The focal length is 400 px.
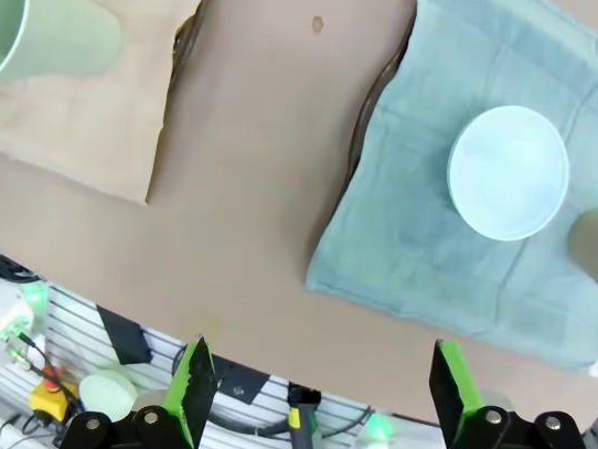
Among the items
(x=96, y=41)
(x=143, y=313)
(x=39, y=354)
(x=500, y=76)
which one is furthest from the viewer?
(x=39, y=354)

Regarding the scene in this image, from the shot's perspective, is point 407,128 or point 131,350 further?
point 131,350

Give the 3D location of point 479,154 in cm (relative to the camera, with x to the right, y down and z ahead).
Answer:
(14.2, -5.6, 29.3)

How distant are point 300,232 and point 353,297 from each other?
82mm

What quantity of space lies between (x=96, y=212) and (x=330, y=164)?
0.804ft

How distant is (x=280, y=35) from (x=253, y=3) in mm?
40

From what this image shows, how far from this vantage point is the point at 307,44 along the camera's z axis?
32.8cm

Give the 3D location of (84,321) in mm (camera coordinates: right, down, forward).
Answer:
(-360, 159, 590)

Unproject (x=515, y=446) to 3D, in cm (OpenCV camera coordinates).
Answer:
(5.3, 5.4, 7.7)

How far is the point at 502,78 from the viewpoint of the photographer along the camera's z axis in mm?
315

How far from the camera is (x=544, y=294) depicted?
37.3 cm

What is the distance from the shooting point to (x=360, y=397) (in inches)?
17.06

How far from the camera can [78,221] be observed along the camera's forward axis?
387 mm

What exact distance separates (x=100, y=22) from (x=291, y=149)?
0.205 meters

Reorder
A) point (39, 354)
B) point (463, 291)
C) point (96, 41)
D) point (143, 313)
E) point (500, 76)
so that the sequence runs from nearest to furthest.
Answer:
point (96, 41) → point (500, 76) → point (463, 291) → point (143, 313) → point (39, 354)

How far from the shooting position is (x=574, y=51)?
287 millimetres

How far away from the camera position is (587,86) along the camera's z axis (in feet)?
0.991

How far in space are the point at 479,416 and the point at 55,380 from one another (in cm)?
73.4

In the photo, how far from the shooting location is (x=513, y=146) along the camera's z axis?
292 mm

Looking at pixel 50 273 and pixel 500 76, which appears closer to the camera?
pixel 500 76

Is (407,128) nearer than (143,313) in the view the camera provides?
Yes

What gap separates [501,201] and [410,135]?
0.316 feet

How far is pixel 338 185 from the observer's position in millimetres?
364
